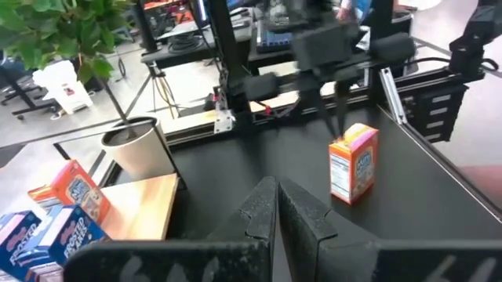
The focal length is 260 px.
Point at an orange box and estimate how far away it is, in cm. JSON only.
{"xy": [353, 151], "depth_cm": 37.2}
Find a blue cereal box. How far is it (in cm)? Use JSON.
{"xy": [68, 230], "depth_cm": 32.1}
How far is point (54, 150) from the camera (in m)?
2.712
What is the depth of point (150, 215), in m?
0.465
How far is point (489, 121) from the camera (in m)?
1.608
